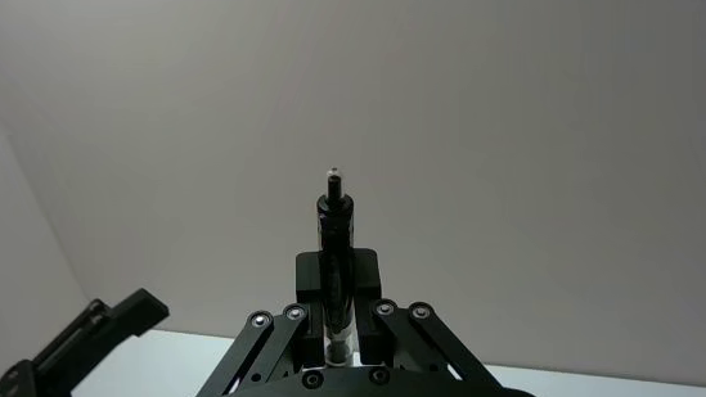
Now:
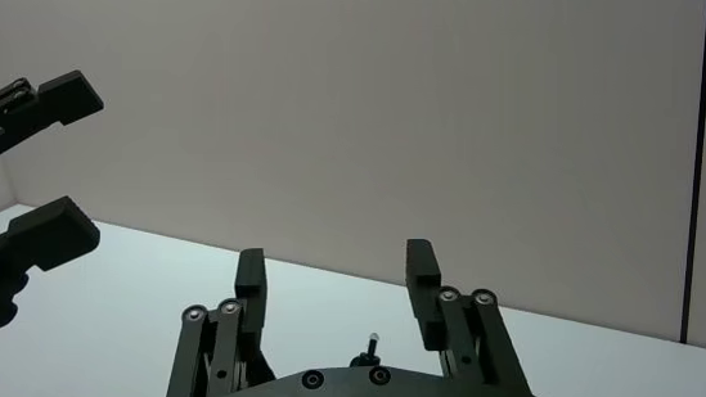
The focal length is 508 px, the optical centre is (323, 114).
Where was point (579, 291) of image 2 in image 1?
[670, 352]
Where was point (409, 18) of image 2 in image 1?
[433, 112]
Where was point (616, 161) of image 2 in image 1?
[674, 219]
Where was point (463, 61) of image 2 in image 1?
[495, 144]
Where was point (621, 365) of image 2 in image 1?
out of view
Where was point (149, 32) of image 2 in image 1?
[194, 156]
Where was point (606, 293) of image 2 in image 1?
[701, 352]
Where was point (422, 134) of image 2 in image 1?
[471, 216]
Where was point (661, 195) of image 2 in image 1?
out of view
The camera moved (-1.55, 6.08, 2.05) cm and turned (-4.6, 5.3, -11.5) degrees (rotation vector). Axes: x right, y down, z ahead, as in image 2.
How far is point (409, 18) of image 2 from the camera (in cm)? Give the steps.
Same point in image 1: (433, 112)
Lens distortion: small
With the camera's turn undone = (433, 112) rotated by (4.6, -5.3, 11.5) degrees = (387, 89)
Disparity in y = 89 - 18 = 71 px
Pixels from centre = 89 - 114 = -25 px
Depth = (focal length * move down - pixels from centre * move ahead) / disparity = (508 * 6.08 - (-25) * 2.05) / 71 = (3088.64 - (-51.25)) / 71 = 3139.89 / 71 = 44.2 cm
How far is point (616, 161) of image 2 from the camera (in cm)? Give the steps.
Same point in image 1: (674, 219)
Lens distortion: small
With the camera's turn undone = (674, 219) rotated by (4.6, -5.3, 11.5) degrees = (582, 231)
Disparity in y = 231 - 161 = 70 px
Pixels from centre = 231 - 114 = 117 px
Depth = (focal length * move down - pixels from centre * move ahead) / disparity = (508 * 6.08 - 117 * 2.05) / 70 = (3088.64 - 239.85) / 70 = 2848.79 / 70 = 40.7 cm
